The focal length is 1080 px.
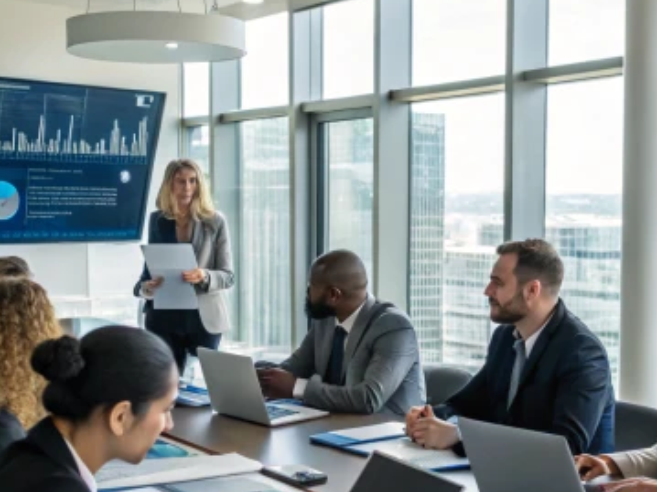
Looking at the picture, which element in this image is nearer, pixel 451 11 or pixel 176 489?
pixel 176 489

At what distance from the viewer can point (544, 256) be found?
11.1ft

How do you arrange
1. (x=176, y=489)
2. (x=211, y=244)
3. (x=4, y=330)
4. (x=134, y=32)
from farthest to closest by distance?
1. (x=211, y=244)
2. (x=134, y=32)
3. (x=176, y=489)
4. (x=4, y=330)

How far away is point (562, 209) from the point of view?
5.50 metres

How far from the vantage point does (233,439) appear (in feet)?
10.9

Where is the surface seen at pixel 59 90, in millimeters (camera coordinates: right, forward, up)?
(-1704, 6938, 985)

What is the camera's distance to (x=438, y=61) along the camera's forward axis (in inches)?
240

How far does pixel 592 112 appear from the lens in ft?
17.5

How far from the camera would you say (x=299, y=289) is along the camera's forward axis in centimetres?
715

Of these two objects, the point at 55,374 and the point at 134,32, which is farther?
the point at 134,32

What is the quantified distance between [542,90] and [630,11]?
105 cm

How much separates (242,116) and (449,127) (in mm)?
1873

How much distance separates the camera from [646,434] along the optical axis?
126 inches

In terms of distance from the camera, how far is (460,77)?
19.4 ft

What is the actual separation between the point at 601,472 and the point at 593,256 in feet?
8.59

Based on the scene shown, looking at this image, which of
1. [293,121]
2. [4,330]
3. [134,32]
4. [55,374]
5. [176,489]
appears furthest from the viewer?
[293,121]

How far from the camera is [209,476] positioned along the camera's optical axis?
9.19 feet

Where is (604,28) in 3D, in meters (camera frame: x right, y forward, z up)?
(1.32, 5.15, 1.04)

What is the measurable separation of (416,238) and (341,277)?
241 cm

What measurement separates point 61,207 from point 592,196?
3508mm

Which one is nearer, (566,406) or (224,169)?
(566,406)

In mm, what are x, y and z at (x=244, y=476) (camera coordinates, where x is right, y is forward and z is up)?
(-220, 2823, -604)

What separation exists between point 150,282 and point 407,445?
2.51 meters
